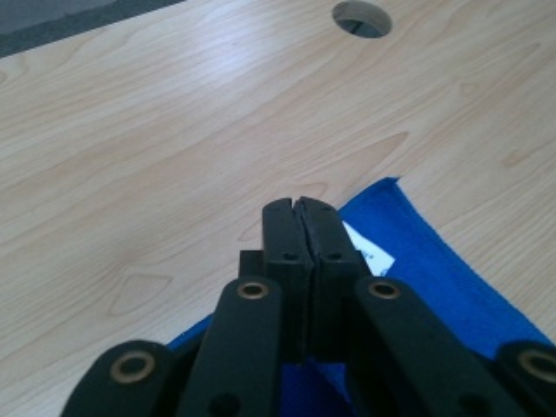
### Not the pixel distance, the real one: how far is pixel (169, 218) from pixel (11, 92)? Reply in plain English.
The actual distance between pixel (169, 218) and pixel (11, 92) is close to 0.131 m.

### nearer the camera? pixel (529, 61) or pixel (475, 311)
Reply in plain English.
Between pixel (475, 311) and pixel (529, 61), the nearer to the camera turns out to be pixel (475, 311).

### What's the distance to pixel (171, 254) from the camera position? Reply in plain English.
Along the camera's viewing axis, pixel (171, 254) is 0.181 m out.

